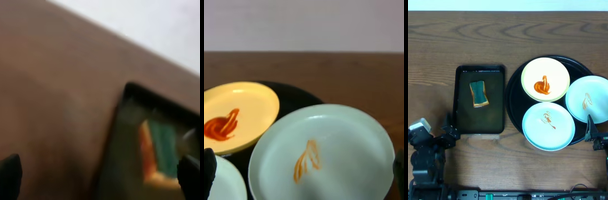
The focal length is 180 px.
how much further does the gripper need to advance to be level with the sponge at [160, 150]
12.7 centimeters ahead.
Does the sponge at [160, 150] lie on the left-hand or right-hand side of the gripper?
That's right.
